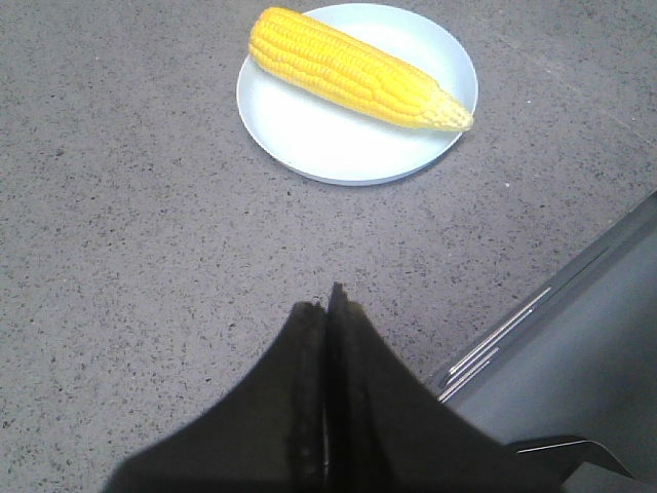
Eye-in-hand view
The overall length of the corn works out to 17.8cm.
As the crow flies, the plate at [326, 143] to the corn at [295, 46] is 7.3cm.
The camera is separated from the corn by 36.9cm.
